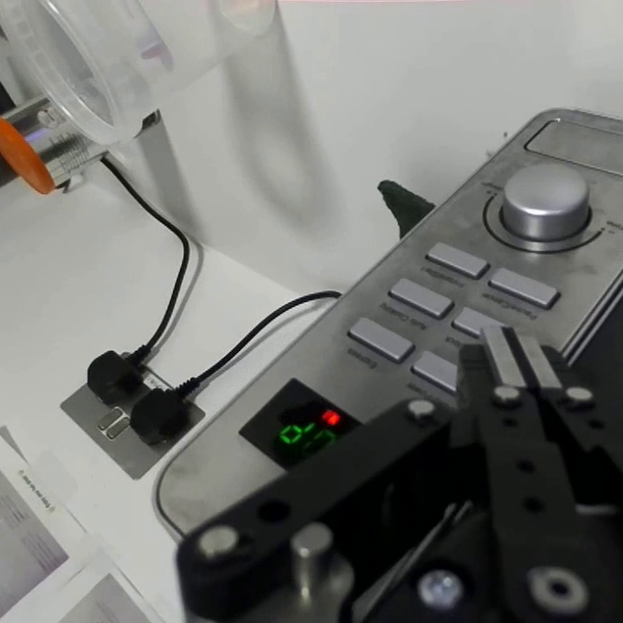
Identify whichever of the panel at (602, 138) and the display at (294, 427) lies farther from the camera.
The panel.

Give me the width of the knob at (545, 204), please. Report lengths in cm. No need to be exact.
3 centimeters.

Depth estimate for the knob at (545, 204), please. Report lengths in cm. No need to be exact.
21 centimeters.

